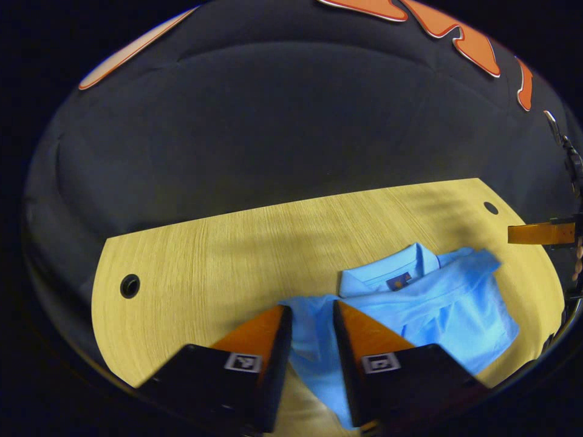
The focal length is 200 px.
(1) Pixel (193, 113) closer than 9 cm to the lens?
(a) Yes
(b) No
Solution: (b) No
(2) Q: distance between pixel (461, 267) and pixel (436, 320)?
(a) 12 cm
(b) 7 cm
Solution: (a) 12 cm
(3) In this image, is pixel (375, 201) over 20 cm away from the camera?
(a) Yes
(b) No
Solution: (a) Yes
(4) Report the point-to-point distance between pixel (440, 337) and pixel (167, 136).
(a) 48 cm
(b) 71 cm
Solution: (a) 48 cm
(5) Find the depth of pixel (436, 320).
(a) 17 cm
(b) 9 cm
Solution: (a) 17 cm
